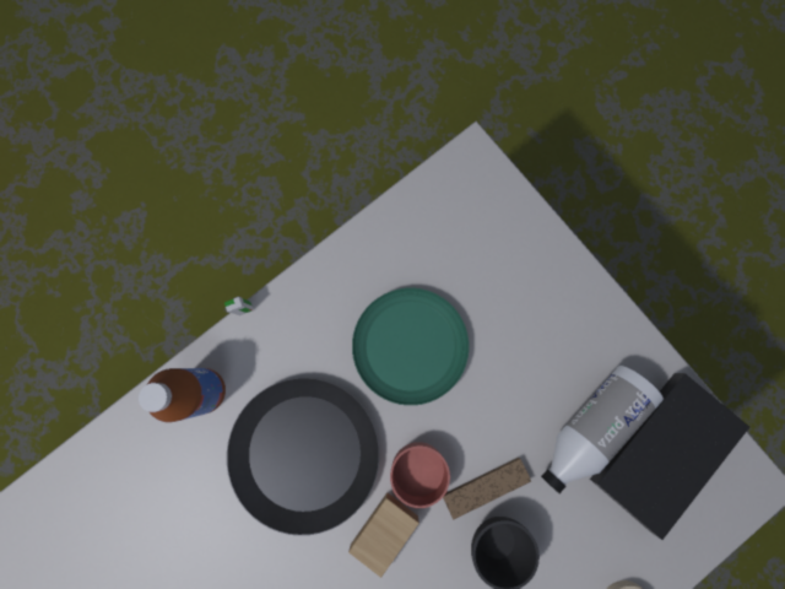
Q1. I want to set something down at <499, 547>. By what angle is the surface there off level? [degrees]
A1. 0

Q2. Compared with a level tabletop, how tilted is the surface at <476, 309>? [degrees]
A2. 0

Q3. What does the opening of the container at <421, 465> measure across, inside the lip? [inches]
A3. 3

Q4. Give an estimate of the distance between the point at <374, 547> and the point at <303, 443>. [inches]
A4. 6

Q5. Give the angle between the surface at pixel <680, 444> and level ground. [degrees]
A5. 0

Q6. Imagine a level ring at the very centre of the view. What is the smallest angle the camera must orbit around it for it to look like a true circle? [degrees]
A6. 7

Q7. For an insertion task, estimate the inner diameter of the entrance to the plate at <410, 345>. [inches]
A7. 6

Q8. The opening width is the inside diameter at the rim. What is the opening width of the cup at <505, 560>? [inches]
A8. 3

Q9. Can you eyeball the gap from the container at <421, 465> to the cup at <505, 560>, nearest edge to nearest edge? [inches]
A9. 2

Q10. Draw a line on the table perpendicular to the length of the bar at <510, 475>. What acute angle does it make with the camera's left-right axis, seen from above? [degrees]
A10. 69

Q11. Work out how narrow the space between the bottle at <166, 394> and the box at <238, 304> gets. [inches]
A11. 3

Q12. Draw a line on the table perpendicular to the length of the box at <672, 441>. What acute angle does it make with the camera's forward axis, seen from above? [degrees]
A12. 49

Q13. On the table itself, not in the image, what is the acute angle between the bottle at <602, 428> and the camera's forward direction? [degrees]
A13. 47

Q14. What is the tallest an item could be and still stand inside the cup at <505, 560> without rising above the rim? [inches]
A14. 2

